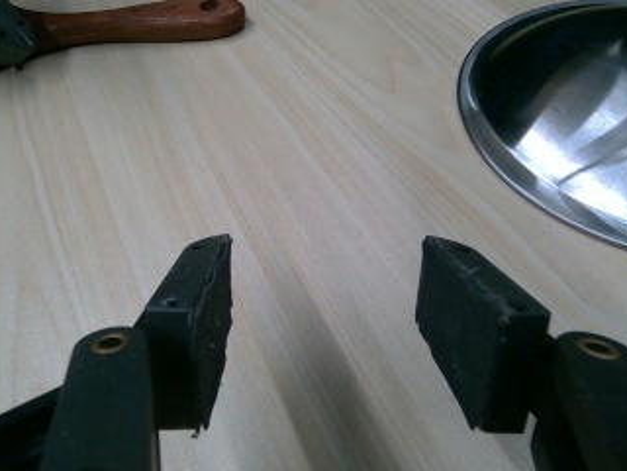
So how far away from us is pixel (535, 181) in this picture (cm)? 16 cm.
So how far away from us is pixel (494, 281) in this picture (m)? 0.08 m.
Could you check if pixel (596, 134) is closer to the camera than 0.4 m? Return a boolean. True
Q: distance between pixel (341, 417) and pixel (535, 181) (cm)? 11 cm.
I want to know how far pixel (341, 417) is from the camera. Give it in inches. 5 in.
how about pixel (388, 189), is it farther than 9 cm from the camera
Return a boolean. True
